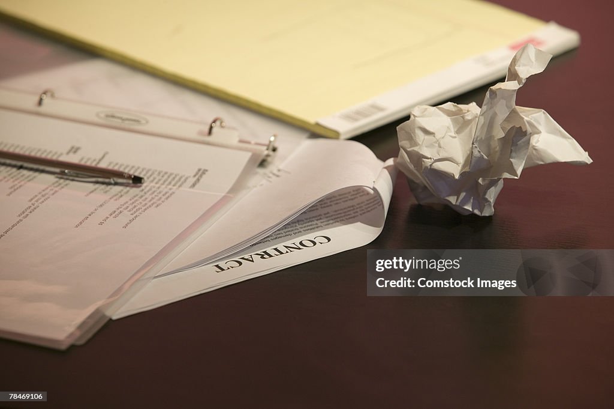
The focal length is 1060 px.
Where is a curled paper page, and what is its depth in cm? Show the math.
Pixel: (481, 142)
Edge pixels: (408, 179), (545, 112)
Apparent size = √((545 - 408)² + (179 - 112)²) = 153 px
Physical size ≈ 9.3 cm
Depth = focal length · physical size / apparent size = 1060 · 9.3 / 153 = 64.4 cm
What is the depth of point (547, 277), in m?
0.622
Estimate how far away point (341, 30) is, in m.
0.943
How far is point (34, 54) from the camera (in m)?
0.939
